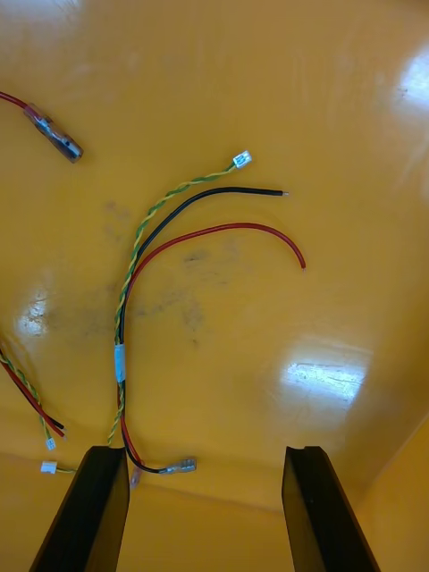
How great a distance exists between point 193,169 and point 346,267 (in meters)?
0.072

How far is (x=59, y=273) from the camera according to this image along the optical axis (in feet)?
0.491

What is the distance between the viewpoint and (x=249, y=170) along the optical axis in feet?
0.418

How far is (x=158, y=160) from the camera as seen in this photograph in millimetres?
127

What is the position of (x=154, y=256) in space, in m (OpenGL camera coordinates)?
(-0.022, 0.012, -0.145)

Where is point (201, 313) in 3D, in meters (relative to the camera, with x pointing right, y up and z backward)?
(-0.002, -0.012, -0.156)

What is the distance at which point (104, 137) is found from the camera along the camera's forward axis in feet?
0.407

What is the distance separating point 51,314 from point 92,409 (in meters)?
0.060

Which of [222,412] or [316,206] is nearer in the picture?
[316,206]

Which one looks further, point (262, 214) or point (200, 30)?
point (262, 214)

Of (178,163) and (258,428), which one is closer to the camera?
(178,163)

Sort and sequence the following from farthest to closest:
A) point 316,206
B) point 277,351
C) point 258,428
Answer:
point 258,428
point 277,351
point 316,206

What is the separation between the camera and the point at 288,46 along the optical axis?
0.110m

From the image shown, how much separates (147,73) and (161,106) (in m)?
0.011

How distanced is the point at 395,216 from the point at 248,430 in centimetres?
12.8

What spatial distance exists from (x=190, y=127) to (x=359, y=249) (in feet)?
0.262

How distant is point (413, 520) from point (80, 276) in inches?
8.08

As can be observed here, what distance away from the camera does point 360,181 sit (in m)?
0.128

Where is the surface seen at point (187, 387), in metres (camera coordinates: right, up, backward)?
(-0.010, -0.051, -0.176)

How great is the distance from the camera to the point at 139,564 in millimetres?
185

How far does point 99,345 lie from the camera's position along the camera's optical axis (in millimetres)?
166

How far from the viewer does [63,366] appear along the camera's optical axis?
173 mm

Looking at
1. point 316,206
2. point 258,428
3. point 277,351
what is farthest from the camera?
point 258,428
